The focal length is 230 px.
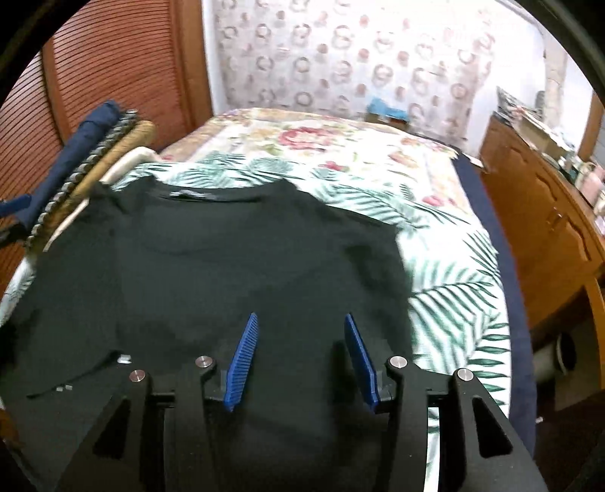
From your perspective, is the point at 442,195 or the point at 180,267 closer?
the point at 180,267

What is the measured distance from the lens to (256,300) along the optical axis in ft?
0.43

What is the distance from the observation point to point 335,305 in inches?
5.15

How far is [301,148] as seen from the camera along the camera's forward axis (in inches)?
31.91

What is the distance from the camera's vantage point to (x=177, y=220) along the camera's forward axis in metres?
0.17

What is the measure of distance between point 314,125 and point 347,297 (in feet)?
3.51

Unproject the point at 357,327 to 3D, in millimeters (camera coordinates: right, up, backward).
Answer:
(22, -31, -99)

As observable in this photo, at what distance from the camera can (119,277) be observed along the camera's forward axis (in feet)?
0.44

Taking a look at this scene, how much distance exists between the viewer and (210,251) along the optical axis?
15.3cm

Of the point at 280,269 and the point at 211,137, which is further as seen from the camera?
the point at 211,137

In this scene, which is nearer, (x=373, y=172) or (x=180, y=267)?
(x=180, y=267)

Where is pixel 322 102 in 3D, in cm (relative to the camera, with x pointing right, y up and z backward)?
(12.8, 119.7, -157.9)

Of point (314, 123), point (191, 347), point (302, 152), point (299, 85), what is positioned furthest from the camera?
point (299, 85)

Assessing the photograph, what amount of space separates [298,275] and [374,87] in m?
1.83

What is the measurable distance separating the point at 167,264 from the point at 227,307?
6.0 cm

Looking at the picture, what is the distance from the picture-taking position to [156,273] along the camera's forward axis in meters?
0.14

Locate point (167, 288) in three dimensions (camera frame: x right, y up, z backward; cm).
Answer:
(-8.9, -2.1, -13.4)

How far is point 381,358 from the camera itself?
3.05 inches

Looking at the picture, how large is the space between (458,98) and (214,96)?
2.04 m

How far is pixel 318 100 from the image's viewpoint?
1577 mm

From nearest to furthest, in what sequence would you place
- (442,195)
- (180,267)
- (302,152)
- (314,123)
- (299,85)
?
(180,267) < (442,195) < (302,152) < (314,123) < (299,85)

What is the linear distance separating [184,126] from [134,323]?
1.27m
